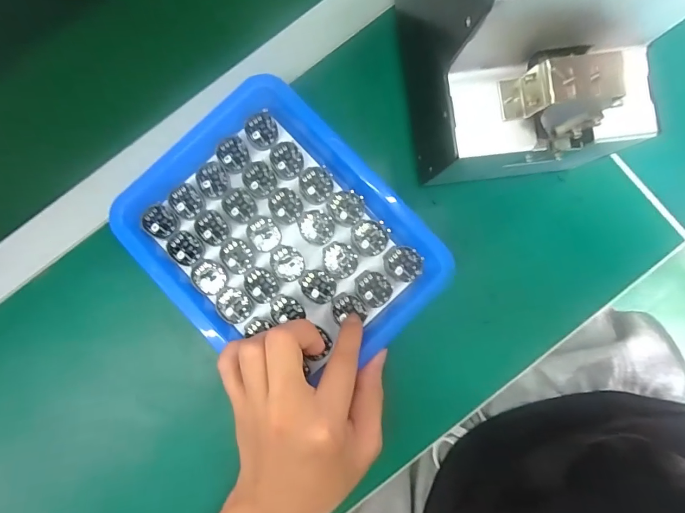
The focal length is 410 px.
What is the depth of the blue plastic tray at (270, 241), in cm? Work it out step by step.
Endpoints: (178, 140), (382, 350)
Physical size ~ 22.2 cm
Size in the image = sqrt((382 - 178)**2 + (350 - 140)**2) = 293 px
Distance = focal length * physical size / size in the image = 410 * 22.2 / 293 = 31.1 cm
